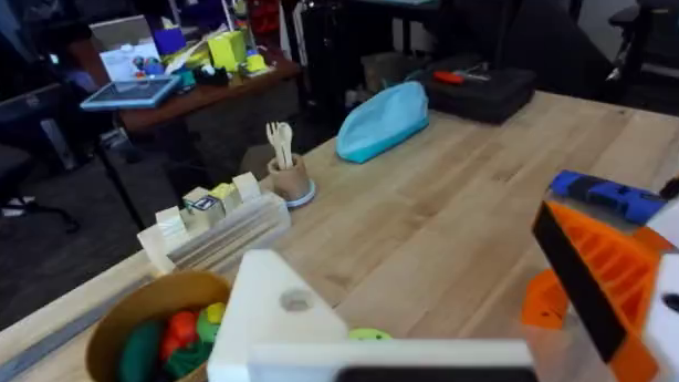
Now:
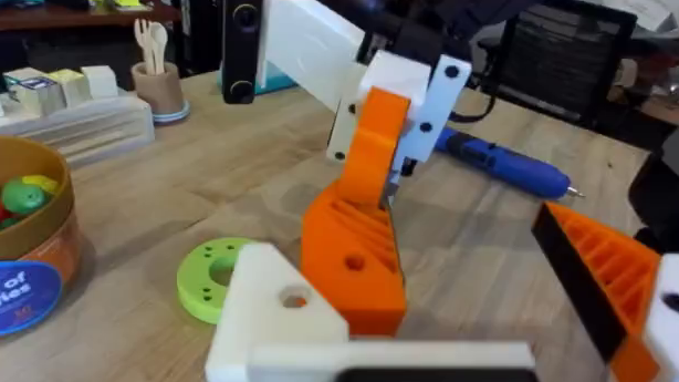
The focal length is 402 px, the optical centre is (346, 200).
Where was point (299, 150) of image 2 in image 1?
[414, 217]
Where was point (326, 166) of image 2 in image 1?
[440, 233]
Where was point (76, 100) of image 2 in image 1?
[232, 207]
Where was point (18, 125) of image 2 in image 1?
[196, 238]
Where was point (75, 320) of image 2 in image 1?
out of view
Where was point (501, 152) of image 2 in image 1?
[636, 196]
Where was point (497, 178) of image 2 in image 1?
[634, 224]
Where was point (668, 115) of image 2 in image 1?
out of view
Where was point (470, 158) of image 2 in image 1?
[599, 205]
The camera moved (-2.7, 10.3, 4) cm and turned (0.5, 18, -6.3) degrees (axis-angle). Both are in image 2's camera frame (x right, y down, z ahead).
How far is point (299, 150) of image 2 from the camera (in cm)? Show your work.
Same point in image 1: (414, 217)
Lens distortion: small
With the camera's turn undone = (414, 217) rotated by (-0.5, -18, 6.3) degrees = (284, 221)
Disparity in y = 221 - 150 = 71 px
Pixels from centre = 221 - 200 = 21 px
Depth = (focal length * move down - pixels from centre * move ahead) / disparity = (402 * 10.3 - 21 * 4) / 71 = (4140.6 - 84) / 71 = 4056.6 / 71 = 57.1 cm
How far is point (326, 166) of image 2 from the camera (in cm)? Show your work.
Same point in image 1: (440, 233)
Lens distortion: small
With the camera's turn undone = (440, 233) rotated by (-0.5, -18, 6.3) degrees = (308, 239)
Disparity in y = 239 - 166 = 73 px
Pixels from centre = 239 - 200 = 39 px
Depth = (focal length * move down - pixels from centre * move ahead) / disparity = (402 * 10.3 - 39 * 4) / 73 = (4140.6 - 156) / 73 = 3984.6 / 73 = 54.6 cm
